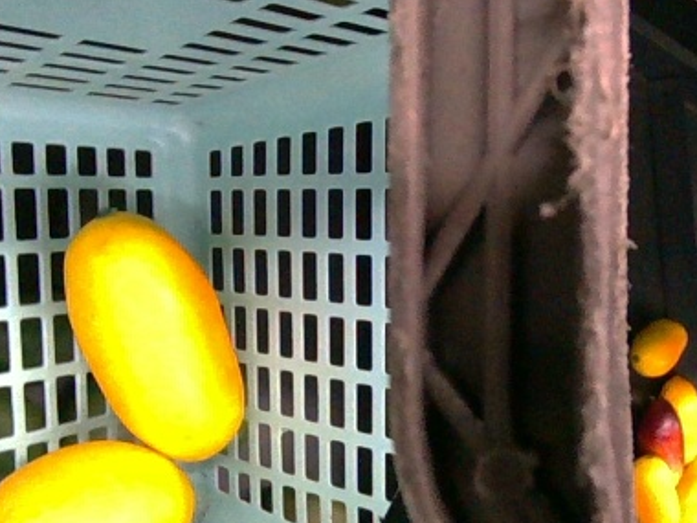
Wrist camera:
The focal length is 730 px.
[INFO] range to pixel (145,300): 297 millimeters
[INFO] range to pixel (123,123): 343 millimeters
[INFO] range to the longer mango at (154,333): 298 millimeters
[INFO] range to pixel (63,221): 332 millimeters
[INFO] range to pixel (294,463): 328 millimeters
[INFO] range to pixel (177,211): 362 millimeters
